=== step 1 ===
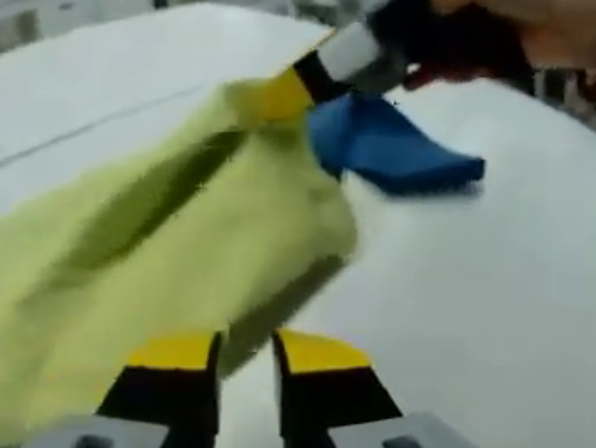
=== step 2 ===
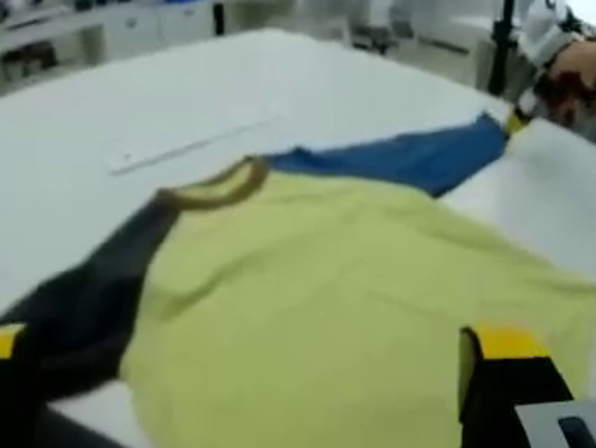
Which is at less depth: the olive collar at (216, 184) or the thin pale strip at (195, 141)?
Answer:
olive collar
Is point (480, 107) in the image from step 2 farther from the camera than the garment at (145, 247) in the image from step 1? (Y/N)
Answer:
Y
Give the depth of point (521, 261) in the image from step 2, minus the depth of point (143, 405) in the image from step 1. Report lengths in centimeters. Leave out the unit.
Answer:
24.5
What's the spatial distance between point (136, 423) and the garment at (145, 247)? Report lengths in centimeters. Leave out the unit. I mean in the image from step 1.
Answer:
15.1
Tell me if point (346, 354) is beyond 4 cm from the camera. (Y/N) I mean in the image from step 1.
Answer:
Y
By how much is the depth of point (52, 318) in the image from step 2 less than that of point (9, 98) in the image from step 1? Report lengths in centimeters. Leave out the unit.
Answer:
17.8
